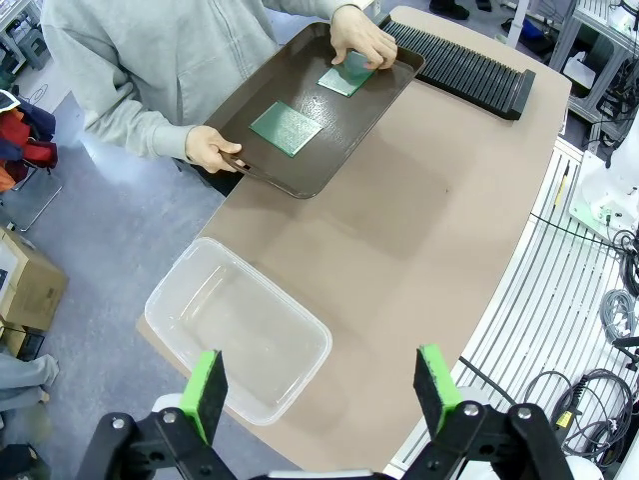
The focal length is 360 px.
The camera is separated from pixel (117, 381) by 153 centimetres.
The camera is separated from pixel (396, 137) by 79 centimetres.
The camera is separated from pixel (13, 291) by 139 centimetres.
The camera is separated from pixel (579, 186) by 82 centimetres.
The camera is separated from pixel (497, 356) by 73 centimetres.
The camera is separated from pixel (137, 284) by 170 centimetres.
